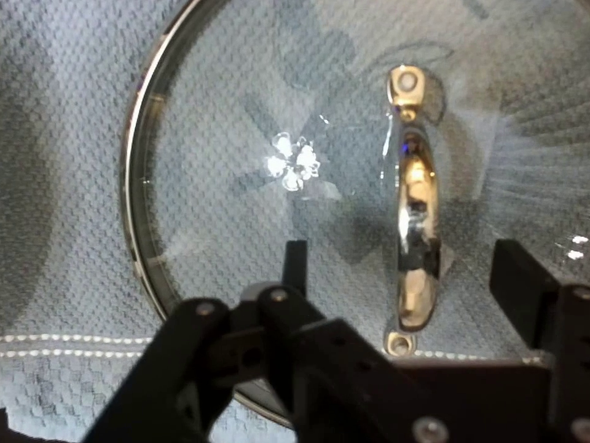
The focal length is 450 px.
Tell me which of the handle seen at (417, 215) and pixel (225, 55) is more distant from the lens. Answer in a sentence. -> For the handle seen at (417, 215) versus pixel (225, 55), the deeper object is pixel (225, 55).
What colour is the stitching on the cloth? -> White
Q: distance between pixel (155, 82) and the handle seen at (417, 215) (inches)? No need to be exact. Answer in a sentence. -> Measured in 3D, the distance from pixel (155, 82) to the handle seen at (417, 215) is 5 inches.
distance from pixel (334, 79) to pixel (80, 24) (inches)? No need to be exact. Answer in a sentence. -> Taking depth into account, pixel (334, 79) and pixel (80, 24) are 5 inches apart.
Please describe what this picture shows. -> A round glass lid with a metal rim and a shiny metal handle lies on a textured grey-blue cloth. Black gripper parts reach in from the bottom and right of the view. Bright lights are reflected in the glass.
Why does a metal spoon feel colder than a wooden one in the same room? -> Metal conducts heat away from your hand faster than wood does.
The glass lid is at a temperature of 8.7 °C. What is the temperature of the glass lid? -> 8.7 °C
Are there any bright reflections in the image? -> Yes, on the glass and metal
